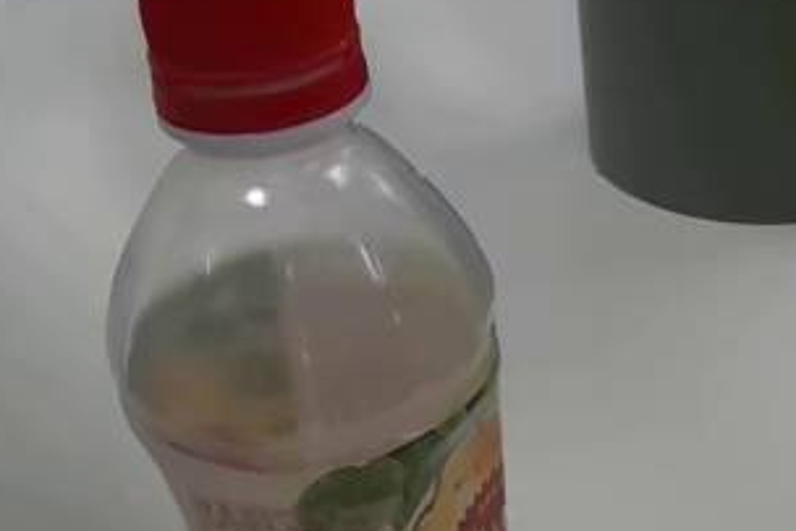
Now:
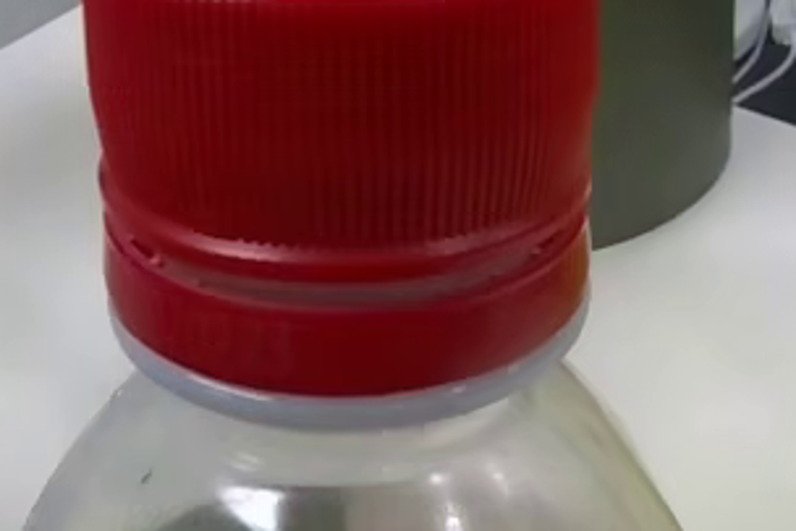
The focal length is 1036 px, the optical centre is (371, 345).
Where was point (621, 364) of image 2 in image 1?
[778, 326]
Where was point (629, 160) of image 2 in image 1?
out of view
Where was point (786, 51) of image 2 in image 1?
out of view
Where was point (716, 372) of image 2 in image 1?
out of view
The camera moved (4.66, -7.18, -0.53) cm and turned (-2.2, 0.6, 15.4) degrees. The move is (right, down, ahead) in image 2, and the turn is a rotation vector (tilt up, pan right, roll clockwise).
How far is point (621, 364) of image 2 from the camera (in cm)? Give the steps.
In image 1: (778, 326)
Lens distortion: small
Without the rotation = (778, 326) rotated by (2.2, -0.6, -15.4) degrees = (742, 181)
Disparity in y = 181 - 364 = -183 px
Pixels from centre = 181 - 345 = -164 px
Depth = (focal length * move down - pixels from centre * move ahead) / disparity = (1036 * (-7.18) - (-164) * (-0.53)) / (-183) = (-7438.48 - 86.92) / (-183) = -7525.4 / (-183) = 41.1 cm
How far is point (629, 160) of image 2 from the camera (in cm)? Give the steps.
In image 1: out of view, so can't triangulate
Estimated depth ~ 43.2 cm
